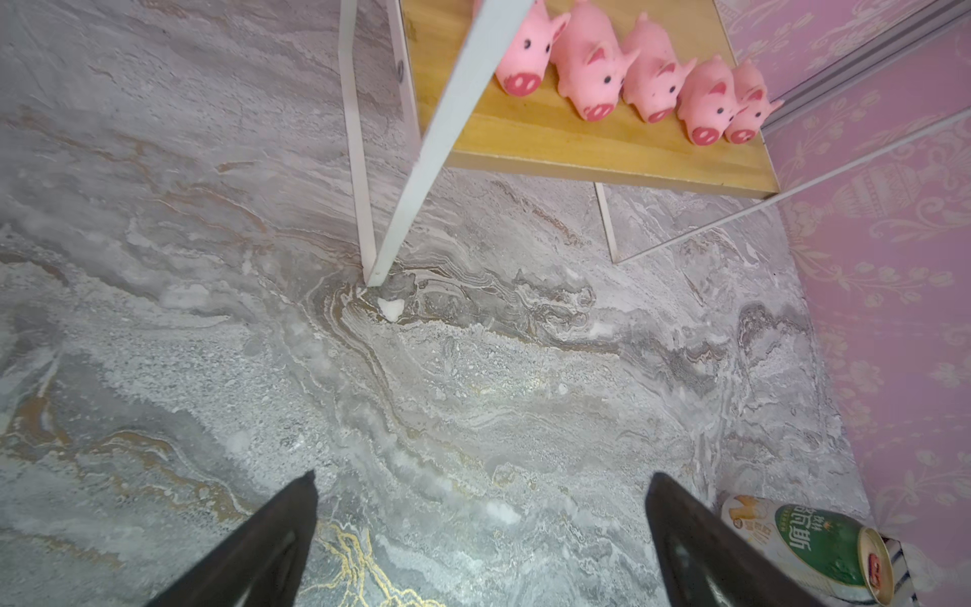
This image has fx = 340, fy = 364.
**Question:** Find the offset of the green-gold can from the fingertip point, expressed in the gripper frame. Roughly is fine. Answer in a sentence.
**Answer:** The gripper-frame move from the fingertips to the green-gold can is 0.30 m to the right, 0.23 m down and 0.11 m forward.

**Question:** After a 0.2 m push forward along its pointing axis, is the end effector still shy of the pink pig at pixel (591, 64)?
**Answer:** no

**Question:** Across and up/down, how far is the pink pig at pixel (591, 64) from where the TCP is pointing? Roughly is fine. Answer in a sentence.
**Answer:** Pointing the fingers straight at the pink pig at pixel (591, 64) calls for a shift of 0.05 m to the right and 0.11 m up.

